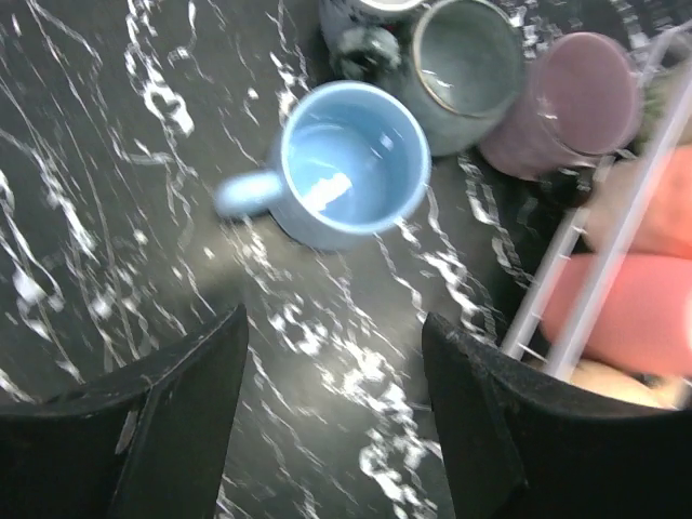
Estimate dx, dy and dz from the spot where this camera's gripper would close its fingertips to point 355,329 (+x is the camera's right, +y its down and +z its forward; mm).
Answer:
(15, 34, 189)

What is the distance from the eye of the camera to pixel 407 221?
0.35 metres

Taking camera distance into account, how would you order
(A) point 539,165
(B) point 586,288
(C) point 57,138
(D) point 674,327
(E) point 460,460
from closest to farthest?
1. (E) point 460,460
2. (D) point 674,327
3. (B) point 586,288
4. (C) point 57,138
5. (A) point 539,165

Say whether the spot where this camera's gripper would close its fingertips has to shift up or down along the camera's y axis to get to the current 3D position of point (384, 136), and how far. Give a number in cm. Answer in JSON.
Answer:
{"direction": "up", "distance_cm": 10.4}

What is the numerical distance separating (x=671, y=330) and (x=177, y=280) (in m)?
0.31

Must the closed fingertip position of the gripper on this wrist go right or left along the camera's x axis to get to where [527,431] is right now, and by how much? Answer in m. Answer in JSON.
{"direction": "right", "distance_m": 0.031}

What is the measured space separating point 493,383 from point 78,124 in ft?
1.06

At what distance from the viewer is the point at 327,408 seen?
33.2 centimetres

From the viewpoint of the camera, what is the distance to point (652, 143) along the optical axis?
285 millimetres

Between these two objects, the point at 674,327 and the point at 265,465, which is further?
the point at 265,465

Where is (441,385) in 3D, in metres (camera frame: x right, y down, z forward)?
(0.029, 0.034, 0.117)

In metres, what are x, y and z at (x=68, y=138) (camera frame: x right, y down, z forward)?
(-0.189, -0.086, 0.294)

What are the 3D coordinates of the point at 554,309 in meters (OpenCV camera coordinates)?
(0.154, 0.034, 0.301)

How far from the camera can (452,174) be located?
0.36m

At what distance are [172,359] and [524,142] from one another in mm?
299

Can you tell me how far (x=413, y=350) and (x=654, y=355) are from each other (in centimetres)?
16.2

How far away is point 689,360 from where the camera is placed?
9.15 inches

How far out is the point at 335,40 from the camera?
29.1 centimetres

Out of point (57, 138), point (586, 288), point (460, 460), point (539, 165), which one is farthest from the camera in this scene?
point (539, 165)

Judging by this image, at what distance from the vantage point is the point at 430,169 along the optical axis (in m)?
0.36

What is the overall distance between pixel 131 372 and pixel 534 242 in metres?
0.36

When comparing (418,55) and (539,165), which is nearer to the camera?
(418,55)

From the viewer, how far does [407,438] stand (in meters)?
0.35

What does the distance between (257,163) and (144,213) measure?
0.295 feet

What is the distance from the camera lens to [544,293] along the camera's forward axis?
1.028ft

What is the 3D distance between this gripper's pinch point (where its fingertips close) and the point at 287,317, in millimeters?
182

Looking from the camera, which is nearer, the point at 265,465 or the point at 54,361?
the point at 54,361
